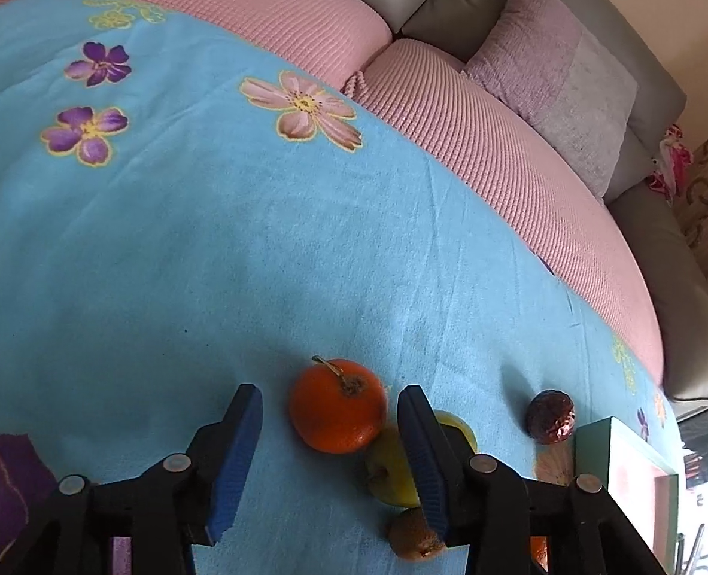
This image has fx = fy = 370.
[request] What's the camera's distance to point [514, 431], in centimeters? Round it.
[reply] 19cm
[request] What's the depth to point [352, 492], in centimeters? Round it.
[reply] 13cm
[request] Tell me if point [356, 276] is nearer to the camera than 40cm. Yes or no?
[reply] yes
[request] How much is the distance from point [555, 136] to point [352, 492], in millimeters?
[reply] 701mm
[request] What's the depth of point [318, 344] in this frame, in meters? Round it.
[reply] 0.15m
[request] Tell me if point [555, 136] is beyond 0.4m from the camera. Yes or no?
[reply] yes
